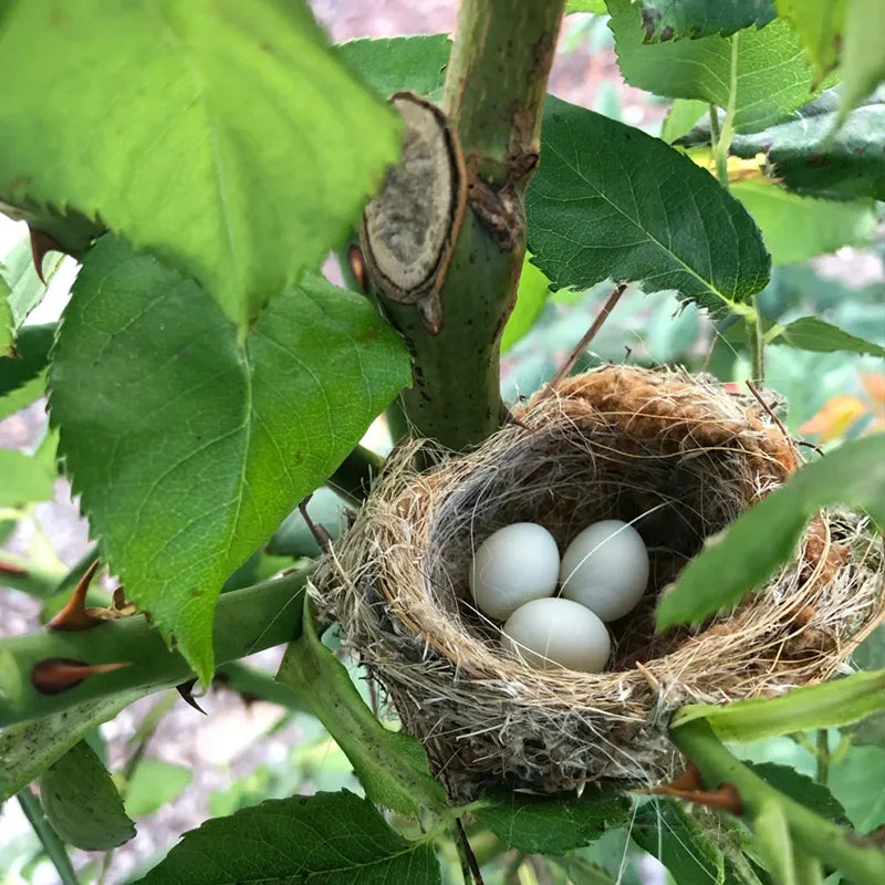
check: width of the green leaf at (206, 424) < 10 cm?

yes

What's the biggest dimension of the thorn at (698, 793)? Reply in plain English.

around 1.2 cm

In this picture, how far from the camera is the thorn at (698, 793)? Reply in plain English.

I'd estimate 16.1 cm.

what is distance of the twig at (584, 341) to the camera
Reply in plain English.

Close to 24.4 cm.

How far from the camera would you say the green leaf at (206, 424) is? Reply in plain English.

Estimated at 17.5 cm.

